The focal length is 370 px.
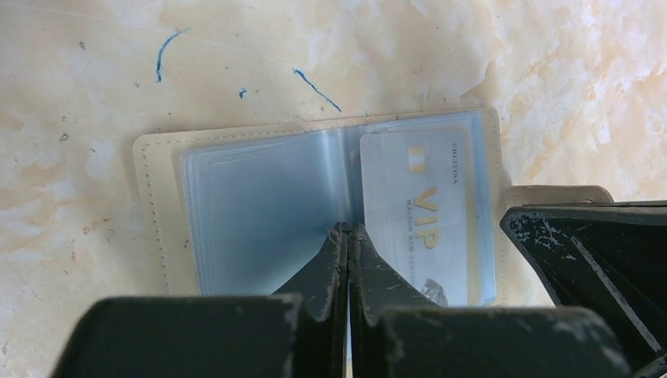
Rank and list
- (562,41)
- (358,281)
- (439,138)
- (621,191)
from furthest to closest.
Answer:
(621,191), (562,41), (439,138), (358,281)

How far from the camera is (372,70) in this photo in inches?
6.13

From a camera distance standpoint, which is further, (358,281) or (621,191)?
(621,191)

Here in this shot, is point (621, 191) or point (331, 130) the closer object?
point (331, 130)

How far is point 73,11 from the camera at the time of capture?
0.378 ft

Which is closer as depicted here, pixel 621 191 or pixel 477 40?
pixel 477 40

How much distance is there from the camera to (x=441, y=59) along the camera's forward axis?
0.169 m

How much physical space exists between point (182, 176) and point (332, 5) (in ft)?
0.285

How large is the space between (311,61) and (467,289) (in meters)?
0.131

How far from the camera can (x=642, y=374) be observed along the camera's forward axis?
11.0 cm

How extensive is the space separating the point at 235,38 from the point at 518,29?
14.3 cm

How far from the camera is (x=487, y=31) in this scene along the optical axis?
178 mm

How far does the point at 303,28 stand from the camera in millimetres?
143

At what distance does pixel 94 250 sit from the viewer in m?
0.123

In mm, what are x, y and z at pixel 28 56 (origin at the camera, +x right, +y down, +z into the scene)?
(-90, -39, 112)

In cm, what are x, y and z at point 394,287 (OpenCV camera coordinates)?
(1.4, 2.3, 8.6)

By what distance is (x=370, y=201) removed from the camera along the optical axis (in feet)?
0.505

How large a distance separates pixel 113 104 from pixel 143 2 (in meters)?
0.035

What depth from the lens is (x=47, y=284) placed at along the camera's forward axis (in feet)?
0.390

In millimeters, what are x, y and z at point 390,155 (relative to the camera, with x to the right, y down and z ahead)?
(24, -14, 157)

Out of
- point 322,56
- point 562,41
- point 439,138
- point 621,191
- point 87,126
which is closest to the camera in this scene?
point 87,126

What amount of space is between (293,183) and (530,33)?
0.150 m

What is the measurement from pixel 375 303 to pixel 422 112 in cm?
11.2
